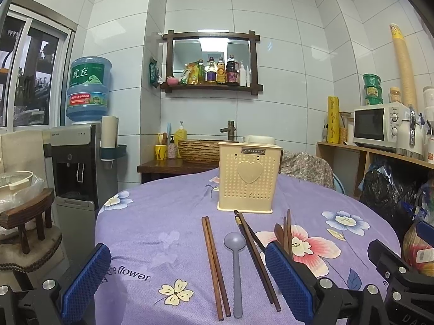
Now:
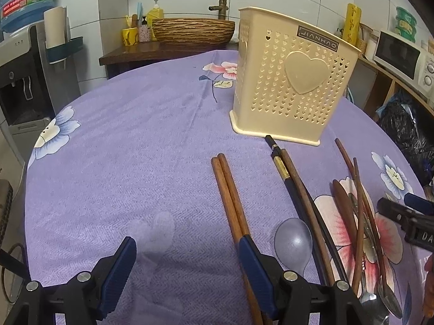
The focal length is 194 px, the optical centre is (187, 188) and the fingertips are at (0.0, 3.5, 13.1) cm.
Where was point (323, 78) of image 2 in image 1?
[260, 171]
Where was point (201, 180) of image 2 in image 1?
[194, 225]
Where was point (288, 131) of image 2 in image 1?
[249, 207]
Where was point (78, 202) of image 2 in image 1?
[134, 227]
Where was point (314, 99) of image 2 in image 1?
[259, 184]
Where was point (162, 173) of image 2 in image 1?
[176, 222]
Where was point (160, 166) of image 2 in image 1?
[175, 220]
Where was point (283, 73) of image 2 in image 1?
[237, 174]
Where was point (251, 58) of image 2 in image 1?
[221, 169]
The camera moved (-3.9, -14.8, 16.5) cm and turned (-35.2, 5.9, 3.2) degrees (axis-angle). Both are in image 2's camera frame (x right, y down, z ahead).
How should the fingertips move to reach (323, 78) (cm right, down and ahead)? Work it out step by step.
In image 1: (260, 171)
Lens distortion: too large to triangulate
Depth by eye ≈ 14.7 cm
Right of the camera ≈ 14.9 cm
Down from the camera ≈ -12.2 cm
From the fingertips = (right, down, depth) - fingertips = (14.9, -12.2, 14.7) - (0.0, 3.5, 13.1) = (14.9, -15.7, 1.6) cm
Between the fingers? no
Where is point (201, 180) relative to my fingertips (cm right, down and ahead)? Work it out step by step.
In image 1: (194, 225)
Lens distortion: small
Corrected for the turn = (194, 225) rotated by (35.2, -5.9, -3.2) degrees = (172, 100)
Disparity in y = 100 - 180 = -80 px
Pixels from centre = 100 - 188 = -88 px
Depth = (focal length · move down - pixels from centre · move ahead) / disparity = (194 · (-14.8) - (-88) · 16.5) / (-80) = (-2871.2 - (-1452)) / (-80) = -1419.2 / (-80) = 17.7 cm
Right of the camera = (x - centre x) · depth / focal length = (201 - 187) · 17.7 / 194 = 1.3 cm
Down from the camera = (y - centre y) · depth / focal length = (180 - 188) · 17.7 / 194 = -0.7 cm
From the fingertips = (right, down, depth) - fingertips = (1.3, -0.7, 17.7) - (0.0, 3.5, 13.1) = (1.3, -4.2, 4.6) cm
Between the fingers? no
